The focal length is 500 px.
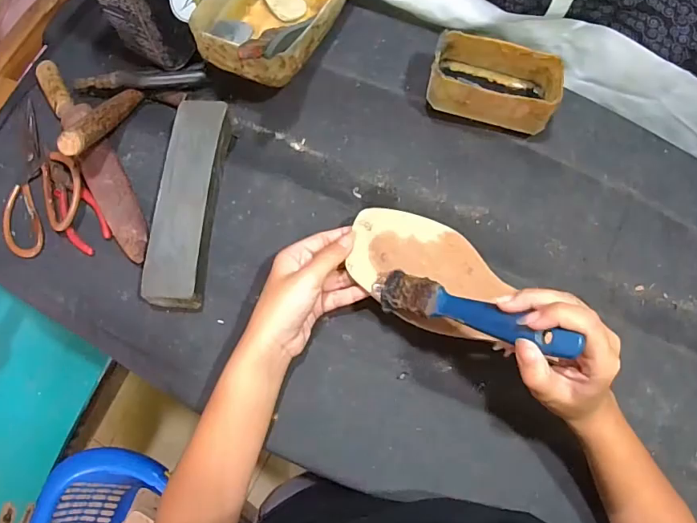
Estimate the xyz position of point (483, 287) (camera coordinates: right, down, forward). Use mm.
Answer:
(110, 21, 392)

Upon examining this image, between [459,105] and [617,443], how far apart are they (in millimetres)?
332

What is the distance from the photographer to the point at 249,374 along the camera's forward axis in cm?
36.0

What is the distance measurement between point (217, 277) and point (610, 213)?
0.40m

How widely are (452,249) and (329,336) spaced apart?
12.9 cm

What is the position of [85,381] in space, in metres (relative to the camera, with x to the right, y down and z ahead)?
(-0.398, 0.180, 0.656)

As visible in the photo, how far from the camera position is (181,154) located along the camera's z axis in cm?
43.7

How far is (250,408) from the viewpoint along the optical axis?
365 mm

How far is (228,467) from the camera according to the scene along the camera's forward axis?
350 mm

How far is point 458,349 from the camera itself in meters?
0.43

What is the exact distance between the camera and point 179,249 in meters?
0.41

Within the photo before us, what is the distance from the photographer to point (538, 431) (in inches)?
15.75

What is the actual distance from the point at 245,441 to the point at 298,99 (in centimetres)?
35.3

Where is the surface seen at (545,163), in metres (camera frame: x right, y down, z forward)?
(0.204, -0.102, 0.480)

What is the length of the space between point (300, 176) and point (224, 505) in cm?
31.7

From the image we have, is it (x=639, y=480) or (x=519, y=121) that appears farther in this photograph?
(x=519, y=121)

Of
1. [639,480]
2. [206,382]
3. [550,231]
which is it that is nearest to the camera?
[639,480]

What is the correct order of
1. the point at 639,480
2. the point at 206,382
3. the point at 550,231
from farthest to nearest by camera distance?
the point at 550,231 > the point at 206,382 > the point at 639,480

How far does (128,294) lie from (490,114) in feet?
1.26

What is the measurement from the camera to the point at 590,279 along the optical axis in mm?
471

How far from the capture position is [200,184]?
0.43 meters

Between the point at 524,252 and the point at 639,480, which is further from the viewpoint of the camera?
the point at 524,252

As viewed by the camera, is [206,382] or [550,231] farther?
[550,231]
